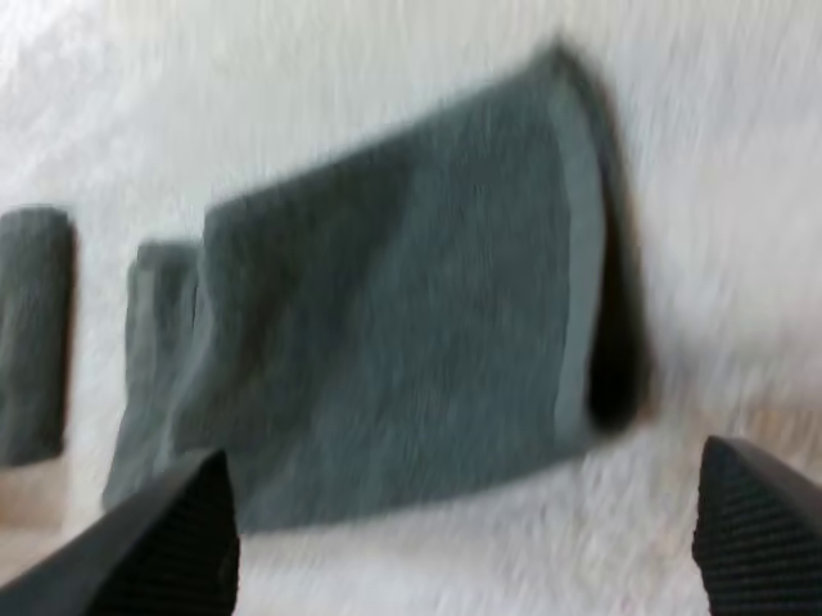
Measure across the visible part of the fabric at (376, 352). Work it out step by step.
Actual size ≈ 14.9 cm
Edge pixels: (295, 179), (444, 497)
Apparent size = √((444 − 295)² + (497 − 179)²) = 351 px
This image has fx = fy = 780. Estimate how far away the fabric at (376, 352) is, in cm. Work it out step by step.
Distance from the camera = focal length × actual size / apparent size = 780 × 14.9 / 351 = 33.1 cm
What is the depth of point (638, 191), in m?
0.276
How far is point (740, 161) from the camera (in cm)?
25.7
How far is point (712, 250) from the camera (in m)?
0.258
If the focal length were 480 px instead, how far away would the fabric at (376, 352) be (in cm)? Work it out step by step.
Distance from the camera = focal length × actual size / apparent size = 480 × 14.9 / 351 = 20.4 cm
